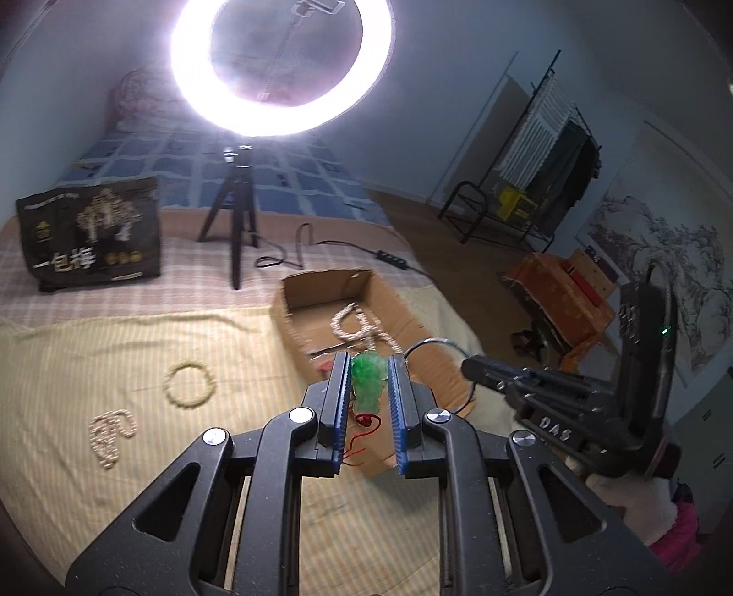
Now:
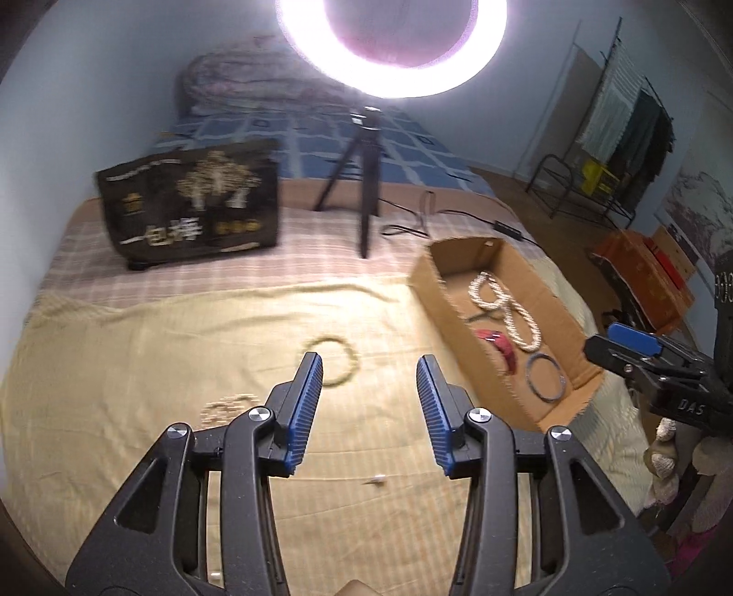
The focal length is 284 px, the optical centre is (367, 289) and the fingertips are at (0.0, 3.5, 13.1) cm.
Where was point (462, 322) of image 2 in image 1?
[303, 356]
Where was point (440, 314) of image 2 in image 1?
[290, 345]
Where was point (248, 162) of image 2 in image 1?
[132, 199]
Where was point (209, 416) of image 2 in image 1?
[95, 428]
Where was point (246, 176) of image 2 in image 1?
[131, 212]
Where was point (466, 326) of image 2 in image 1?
[308, 359]
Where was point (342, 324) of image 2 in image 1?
[204, 352]
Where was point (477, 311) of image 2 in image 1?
[337, 342]
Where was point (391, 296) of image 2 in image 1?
[250, 327]
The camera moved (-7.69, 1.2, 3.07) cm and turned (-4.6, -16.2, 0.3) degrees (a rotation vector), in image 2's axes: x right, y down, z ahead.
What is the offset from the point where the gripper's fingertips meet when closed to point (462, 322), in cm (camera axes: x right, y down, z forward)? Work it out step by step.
Match in image 1: (303, 356)
Lens distortion: too large to triangulate
Depth by eye ≈ 27.1 cm
Right of the camera ≈ 9.5 cm
Down from the camera ≈ 3.4 cm
From the fingertips = (right, down, depth) − fingertips = (9.5, 3.4, 27.1) − (0.0, 3.5, 13.1) = (9.5, -0.1, 14.0) cm
Between the fingers? no
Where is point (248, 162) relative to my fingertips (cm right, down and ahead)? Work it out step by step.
Match in image 1: (132, 199)
Lens distortion: too large to triangulate
Depth by eye ≈ 27.7 cm
Right of the camera ≈ -13.3 cm
Down from the camera ≈ -14.3 cm
From the fingertips = (right, down, depth) − fingertips = (-13.3, -14.3, 27.7) − (0.0, 3.5, 13.1) = (-13.3, -17.8, 14.6) cm
Between the fingers? no
